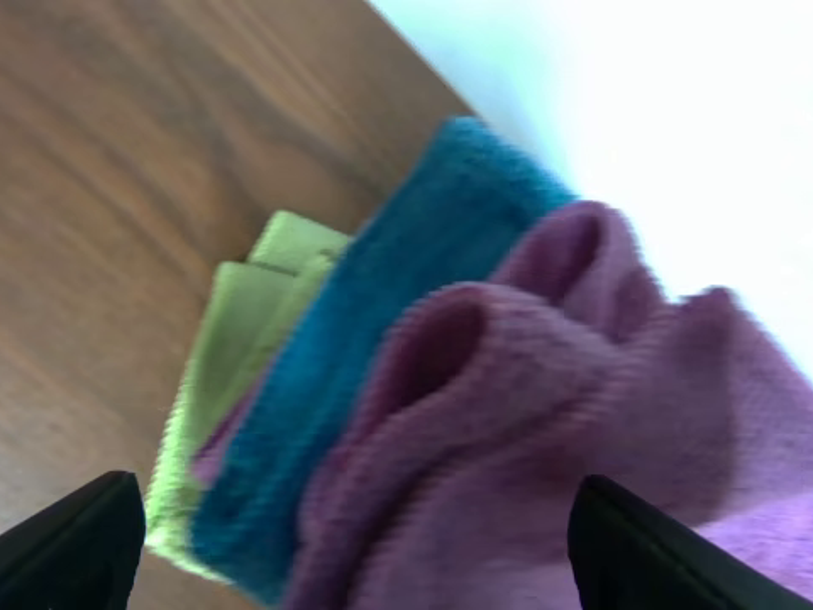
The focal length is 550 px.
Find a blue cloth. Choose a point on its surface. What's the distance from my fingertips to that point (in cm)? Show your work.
Where the fingertips would meet: pixel (346, 501), depth: about 9.5 cm
Blue cloth: pixel (476, 194), depth: about 14.3 cm
Ahead = object depth - fingertip depth = 14.3 - 9.5 = 4.8 cm
Right of the fingertips: about 3.3 cm
Down from the fingertips: about -6.3 cm
Total distance = sqrt(ahead^2 + right^2 + down^2) = sqrt(4.8^2 + 3.3^2 + (-6.3)^2) = 8.6 cm
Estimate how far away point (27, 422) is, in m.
0.18
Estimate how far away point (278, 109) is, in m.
0.23
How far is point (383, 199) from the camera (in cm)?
23.9
